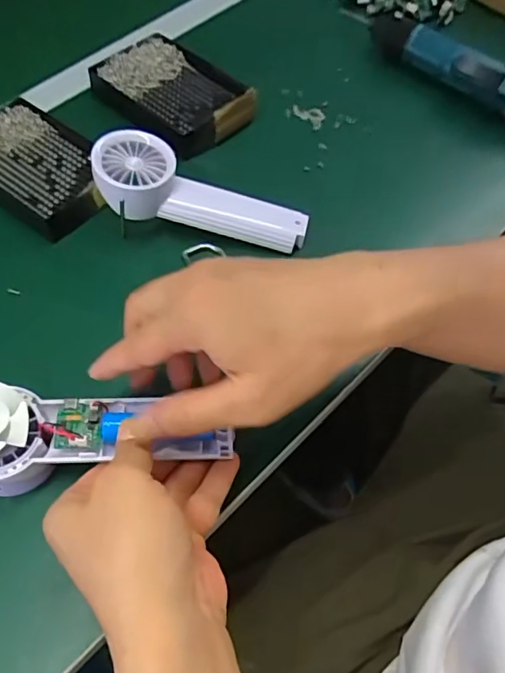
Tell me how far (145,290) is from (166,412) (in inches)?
3.08

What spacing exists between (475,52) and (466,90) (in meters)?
0.03

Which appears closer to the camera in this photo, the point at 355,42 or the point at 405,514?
the point at 405,514

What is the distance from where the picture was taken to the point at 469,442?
530 millimetres

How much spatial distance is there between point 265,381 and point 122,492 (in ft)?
0.28

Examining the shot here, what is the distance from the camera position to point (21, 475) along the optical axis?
28.8cm

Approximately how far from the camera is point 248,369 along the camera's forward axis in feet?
0.82

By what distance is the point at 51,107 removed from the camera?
0.56 m

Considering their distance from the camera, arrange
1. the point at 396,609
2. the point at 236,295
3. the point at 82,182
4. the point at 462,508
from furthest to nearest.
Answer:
1. the point at 462,508
2. the point at 82,182
3. the point at 396,609
4. the point at 236,295

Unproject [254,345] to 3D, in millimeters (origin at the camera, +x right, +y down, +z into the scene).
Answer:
(-1, 8, 247)

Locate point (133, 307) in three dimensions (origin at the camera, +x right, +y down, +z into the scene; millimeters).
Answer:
(-71, -12, 305)

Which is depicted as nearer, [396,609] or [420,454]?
[396,609]

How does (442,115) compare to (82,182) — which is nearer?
(82,182)

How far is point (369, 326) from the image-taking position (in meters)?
0.26

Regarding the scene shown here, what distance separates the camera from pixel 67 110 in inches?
21.98

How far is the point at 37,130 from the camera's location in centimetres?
48.2

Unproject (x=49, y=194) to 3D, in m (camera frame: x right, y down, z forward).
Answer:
(-0.171, -0.111, 0.445)

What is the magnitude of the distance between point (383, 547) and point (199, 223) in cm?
30.3

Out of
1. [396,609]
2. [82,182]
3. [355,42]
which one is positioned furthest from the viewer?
[355,42]

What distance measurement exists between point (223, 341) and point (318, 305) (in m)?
0.05

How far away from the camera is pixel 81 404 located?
1.024 ft

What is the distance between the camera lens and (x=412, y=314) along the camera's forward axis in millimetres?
269

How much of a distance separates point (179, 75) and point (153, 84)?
0.096 ft
